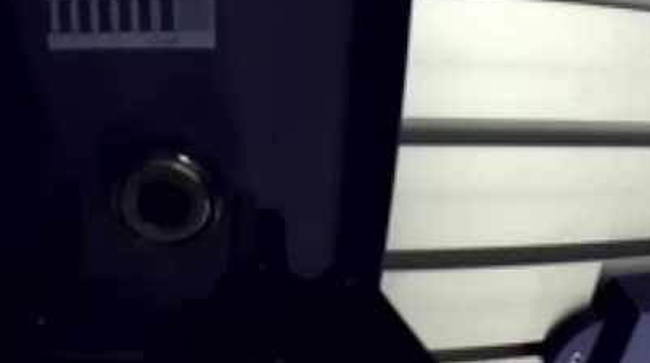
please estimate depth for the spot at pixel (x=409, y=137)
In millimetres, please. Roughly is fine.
The camera is 200 millimetres from the spot at pixel (x=409, y=137).
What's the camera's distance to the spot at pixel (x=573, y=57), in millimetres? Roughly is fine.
Its depth is about 187 millimetres.
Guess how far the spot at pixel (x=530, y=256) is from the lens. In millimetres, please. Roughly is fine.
Looks like 228 millimetres.
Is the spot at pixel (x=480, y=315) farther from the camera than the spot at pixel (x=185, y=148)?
yes
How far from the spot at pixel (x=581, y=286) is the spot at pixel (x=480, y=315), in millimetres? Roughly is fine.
Estimated: 44 millimetres.
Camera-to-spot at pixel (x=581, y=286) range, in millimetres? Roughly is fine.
It's roughly 234 millimetres from the lens.
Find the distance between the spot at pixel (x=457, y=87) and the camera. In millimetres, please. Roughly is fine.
189 millimetres from the camera.
